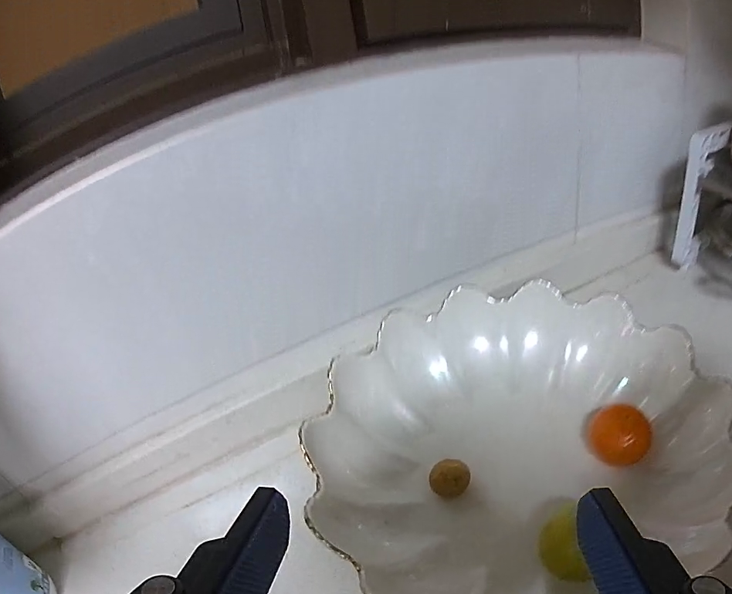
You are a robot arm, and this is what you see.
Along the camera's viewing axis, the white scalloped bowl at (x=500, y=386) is 36 cm out.
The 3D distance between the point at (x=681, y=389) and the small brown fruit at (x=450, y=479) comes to 18 cm.
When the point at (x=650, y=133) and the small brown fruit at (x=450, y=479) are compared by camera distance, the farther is the point at (x=650, y=133).
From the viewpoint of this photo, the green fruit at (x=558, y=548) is 21 cm away.
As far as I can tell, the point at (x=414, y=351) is 36 cm from the camera.
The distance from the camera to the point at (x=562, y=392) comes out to 34 cm.
